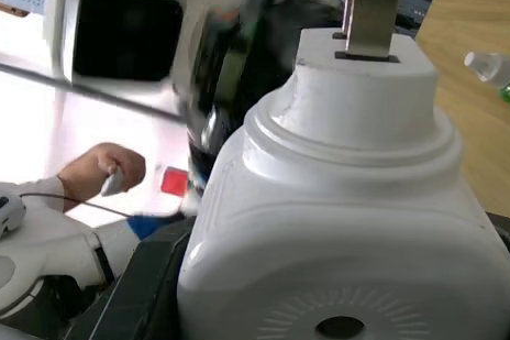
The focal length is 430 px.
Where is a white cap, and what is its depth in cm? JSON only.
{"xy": [496, 69], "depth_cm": 36.2}
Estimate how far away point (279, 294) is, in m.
0.067
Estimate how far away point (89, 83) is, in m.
0.158
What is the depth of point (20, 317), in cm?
28.4
